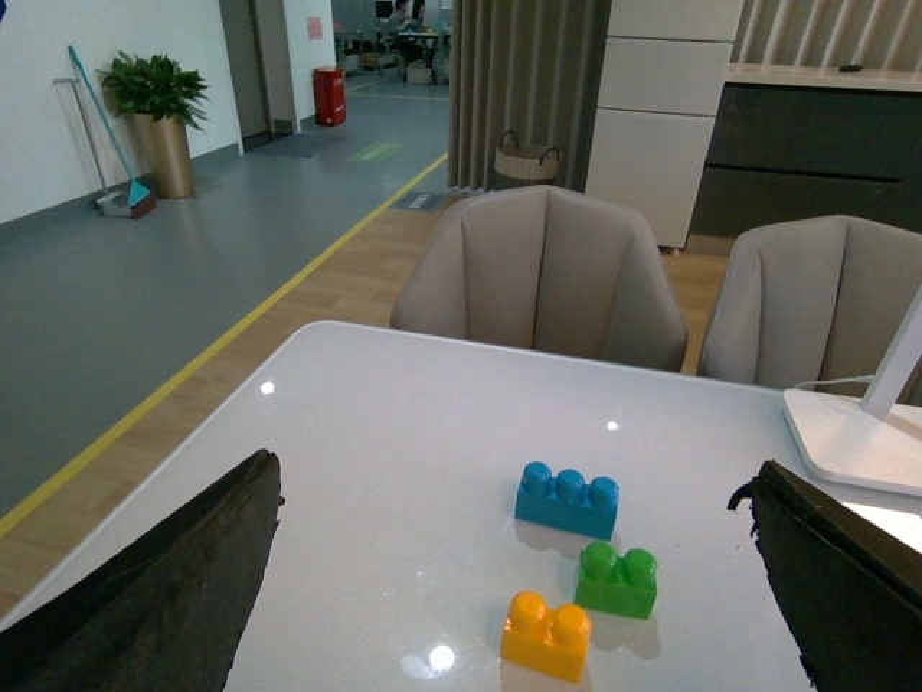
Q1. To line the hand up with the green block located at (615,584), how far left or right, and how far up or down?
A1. right by 11.9 cm, down by 32.4 cm

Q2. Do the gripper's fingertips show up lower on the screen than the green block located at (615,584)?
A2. no

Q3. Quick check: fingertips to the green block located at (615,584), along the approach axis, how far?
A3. 23.1 cm

